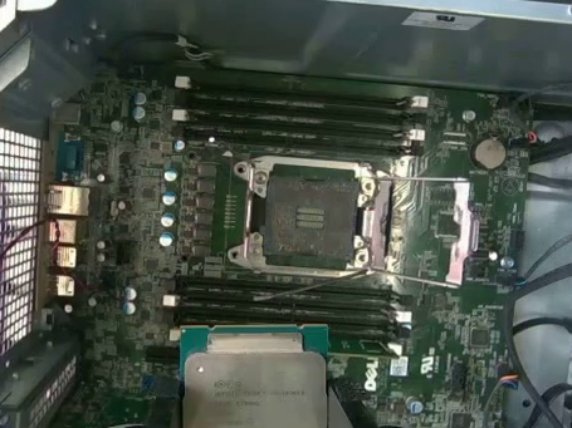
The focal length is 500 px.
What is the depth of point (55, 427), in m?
0.264
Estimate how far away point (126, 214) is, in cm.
32.4
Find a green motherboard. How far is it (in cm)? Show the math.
Location: (224, 176)
Edges: (78, 249), (514, 268)
Span in the image = √((514 − 78)² + (268 − 249)²) = 436 px
Actual span ≈ 29.0 cm
Distance = focal length × actual span ÷ span in the image = 500 × 29.0 ÷ 436 = 33.3 cm
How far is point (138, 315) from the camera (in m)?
0.327
